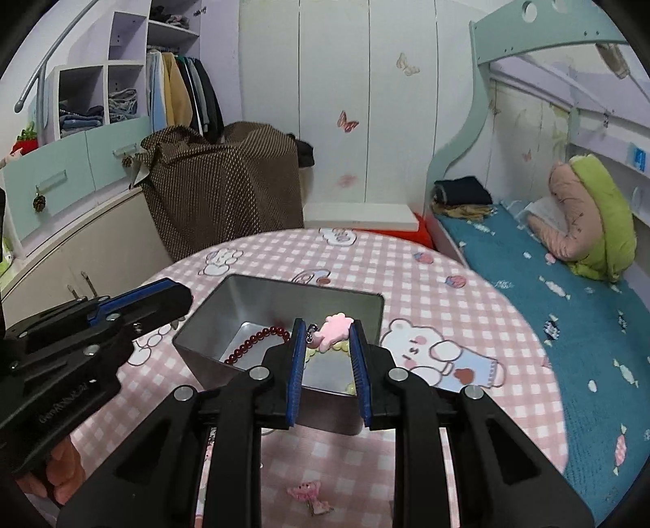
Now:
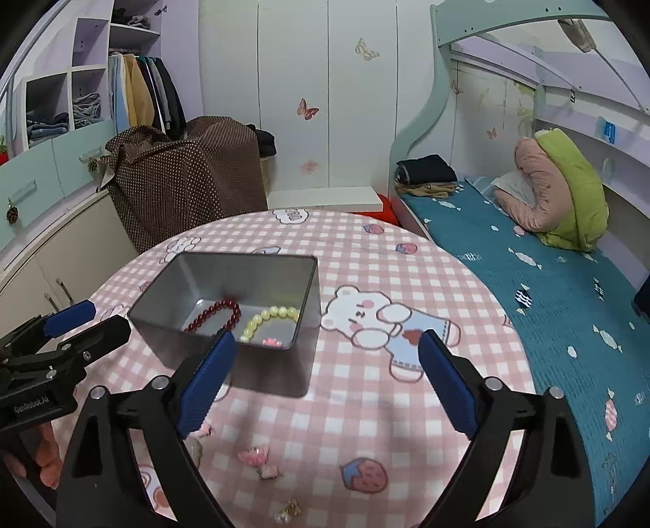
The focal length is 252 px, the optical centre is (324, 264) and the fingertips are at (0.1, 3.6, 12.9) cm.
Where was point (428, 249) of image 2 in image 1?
[476, 283]
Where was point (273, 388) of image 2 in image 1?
[325, 425]
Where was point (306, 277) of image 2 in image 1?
[374, 316]
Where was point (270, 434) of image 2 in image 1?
[321, 470]
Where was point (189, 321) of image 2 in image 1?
[231, 349]
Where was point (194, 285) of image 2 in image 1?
[241, 306]
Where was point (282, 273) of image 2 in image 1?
[342, 307]
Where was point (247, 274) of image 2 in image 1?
[306, 301]
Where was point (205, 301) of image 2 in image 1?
[252, 325]
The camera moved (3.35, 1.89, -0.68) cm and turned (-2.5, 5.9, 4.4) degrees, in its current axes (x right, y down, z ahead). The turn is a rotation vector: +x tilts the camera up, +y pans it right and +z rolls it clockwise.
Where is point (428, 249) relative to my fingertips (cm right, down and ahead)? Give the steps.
In image 1: (476, 283)
Lens distortion: too large to triangulate
Depth ≈ 32.8 cm
Right of the camera ≈ 14.4 cm
Down from the camera ≈ -2.1 cm
From the fingertips = (right, down, depth) - fingertips = (14.4, -2.1, 32.8) - (0.1, 3.6, 12.9) = (14.3, -5.7, 19.9) cm
Between the fingers? no
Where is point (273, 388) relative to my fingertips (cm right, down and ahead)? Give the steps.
In image 1: (325, 425)
Lens distortion: too large to triangulate
Depth ≈ 16.4 cm
Right of the camera ≈ -3.8 cm
Down from the camera ≈ 9.0 cm
From the fingertips = (right, down, depth) - fingertips = (-3.8, 9.0, 16.4) - (0.1, 3.6, 12.9) = (-3.9, 5.4, 3.5) cm
Between the fingers? no
